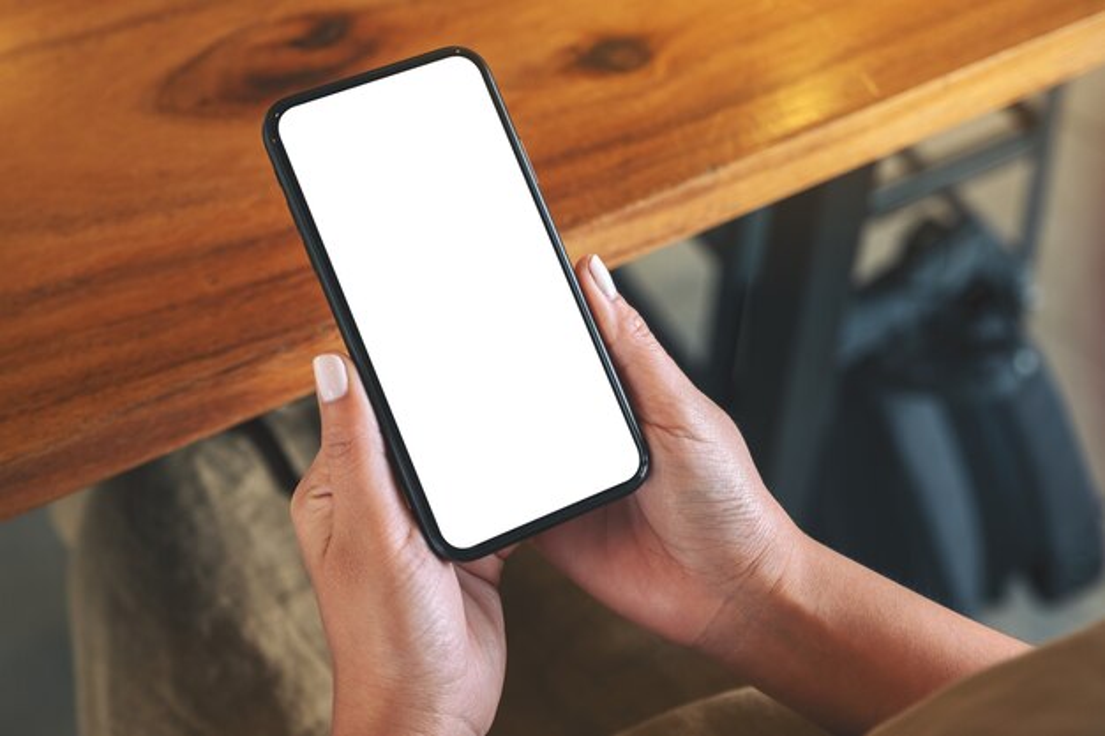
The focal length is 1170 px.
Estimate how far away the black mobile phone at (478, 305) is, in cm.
45.2
